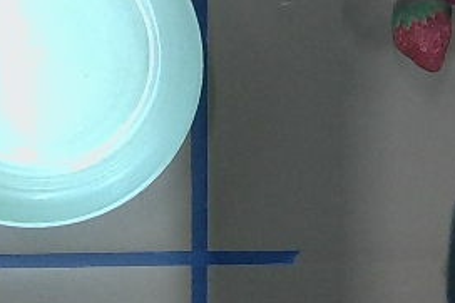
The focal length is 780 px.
the strawberry at 420,22 width (real) (centimeters) = 3.0
the strawberry at 420,22 depth from viewpoint (centimeters) = 43.3
